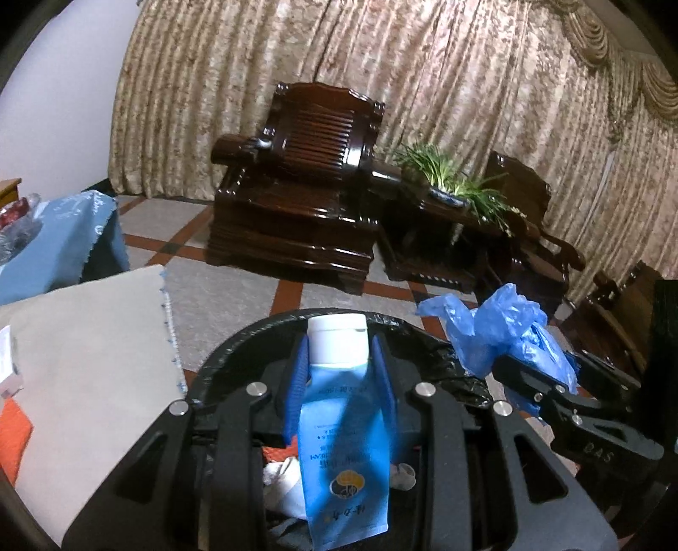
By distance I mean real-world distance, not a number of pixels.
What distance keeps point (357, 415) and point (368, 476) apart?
0.033 metres

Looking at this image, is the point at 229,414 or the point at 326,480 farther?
the point at 326,480

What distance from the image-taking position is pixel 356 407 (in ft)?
0.329

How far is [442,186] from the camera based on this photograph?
1347 mm

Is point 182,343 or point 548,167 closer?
point 182,343

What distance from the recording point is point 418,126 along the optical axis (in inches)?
59.52

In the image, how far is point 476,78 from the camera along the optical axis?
1.307 m

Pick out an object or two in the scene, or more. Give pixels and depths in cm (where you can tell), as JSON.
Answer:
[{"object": "white cap", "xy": [338, 340], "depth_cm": 10.6}, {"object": "potted plant", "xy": [449, 187], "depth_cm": 134.9}, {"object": "beige-covered table", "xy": [93, 360]}, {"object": "dark wooden armchair", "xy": [305, 204], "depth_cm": 118.7}, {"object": "black-lined trash bin", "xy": [237, 352], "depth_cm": 26.2}]

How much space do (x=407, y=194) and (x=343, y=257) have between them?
1.864ft

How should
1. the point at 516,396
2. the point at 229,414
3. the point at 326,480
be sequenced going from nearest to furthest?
the point at 229,414 → the point at 326,480 → the point at 516,396

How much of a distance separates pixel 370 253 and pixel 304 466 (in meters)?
1.136

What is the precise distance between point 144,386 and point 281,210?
3.133 ft

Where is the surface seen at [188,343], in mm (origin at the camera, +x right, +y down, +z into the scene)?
(-549, 233, 799)

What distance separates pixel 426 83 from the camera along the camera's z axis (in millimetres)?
1373

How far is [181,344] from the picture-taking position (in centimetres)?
78.4

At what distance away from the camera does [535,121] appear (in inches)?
55.92

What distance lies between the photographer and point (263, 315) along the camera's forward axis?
3.351 ft

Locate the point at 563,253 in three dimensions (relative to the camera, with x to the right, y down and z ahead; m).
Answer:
(1.724, -0.193, 1.481)
